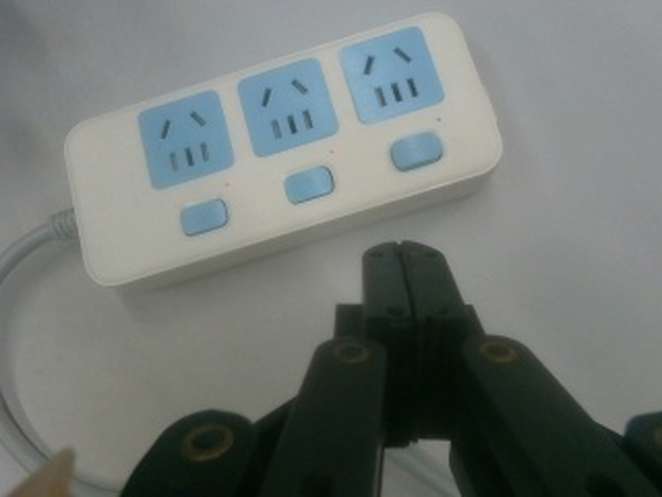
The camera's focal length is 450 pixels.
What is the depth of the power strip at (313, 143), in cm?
17.4
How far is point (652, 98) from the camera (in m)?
0.196
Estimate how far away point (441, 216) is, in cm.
19.4
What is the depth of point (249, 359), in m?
0.191
